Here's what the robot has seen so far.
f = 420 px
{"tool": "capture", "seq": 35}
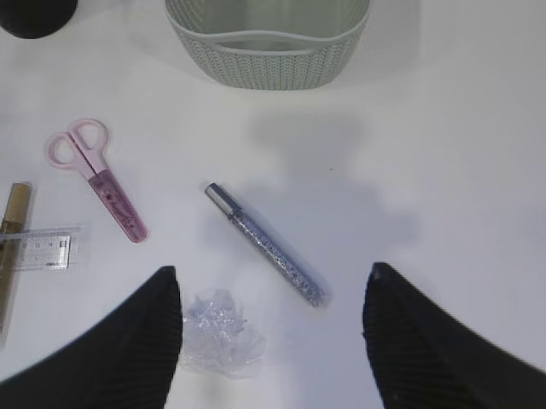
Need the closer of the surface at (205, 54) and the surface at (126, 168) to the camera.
The surface at (205, 54).
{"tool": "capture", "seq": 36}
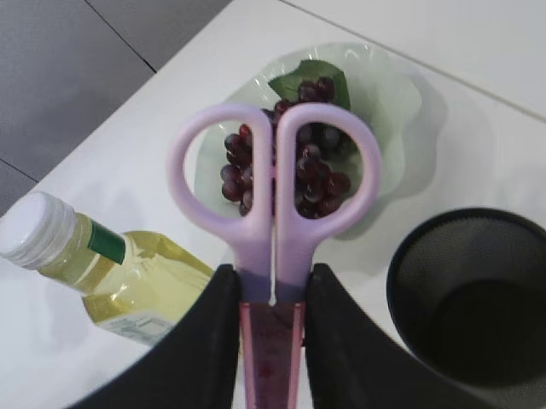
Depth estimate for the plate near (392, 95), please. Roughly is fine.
37 cm.
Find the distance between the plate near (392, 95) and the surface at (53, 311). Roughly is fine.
46 cm.
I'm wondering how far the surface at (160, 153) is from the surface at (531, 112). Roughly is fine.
43 cm.
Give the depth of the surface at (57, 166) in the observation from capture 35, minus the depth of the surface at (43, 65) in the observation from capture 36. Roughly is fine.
-55 cm.
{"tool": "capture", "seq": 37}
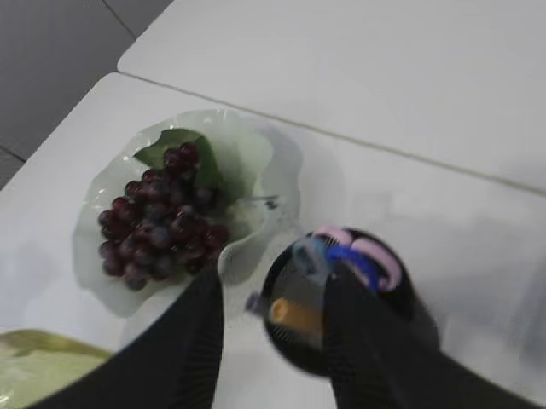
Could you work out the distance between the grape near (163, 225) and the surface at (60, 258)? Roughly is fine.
22 cm.
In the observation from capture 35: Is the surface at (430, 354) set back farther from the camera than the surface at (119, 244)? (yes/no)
No.
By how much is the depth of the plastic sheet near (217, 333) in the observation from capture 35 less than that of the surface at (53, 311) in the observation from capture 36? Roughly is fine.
19 cm.
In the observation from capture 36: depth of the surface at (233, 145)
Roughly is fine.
40 cm.
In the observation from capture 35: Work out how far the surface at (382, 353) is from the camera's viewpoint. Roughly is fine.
10 cm.
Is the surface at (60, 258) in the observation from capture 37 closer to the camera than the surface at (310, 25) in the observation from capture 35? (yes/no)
No.
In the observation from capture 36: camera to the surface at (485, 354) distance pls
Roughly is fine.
25 cm.
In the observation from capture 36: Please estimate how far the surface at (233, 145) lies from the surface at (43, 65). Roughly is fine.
72 cm.
